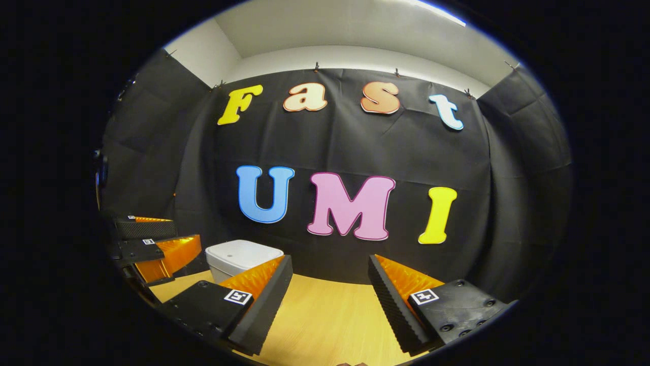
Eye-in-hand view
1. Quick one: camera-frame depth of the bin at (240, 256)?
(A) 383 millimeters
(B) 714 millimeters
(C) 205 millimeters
A
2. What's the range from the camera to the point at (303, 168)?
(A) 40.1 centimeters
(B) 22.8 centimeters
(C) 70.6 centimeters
C
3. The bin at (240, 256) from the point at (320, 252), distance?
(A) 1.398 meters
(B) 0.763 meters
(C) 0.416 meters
C
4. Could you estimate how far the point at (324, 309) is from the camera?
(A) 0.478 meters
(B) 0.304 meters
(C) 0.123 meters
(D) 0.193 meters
A
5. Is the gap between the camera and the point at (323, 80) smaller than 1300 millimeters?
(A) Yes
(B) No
A
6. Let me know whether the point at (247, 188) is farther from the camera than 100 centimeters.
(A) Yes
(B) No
B
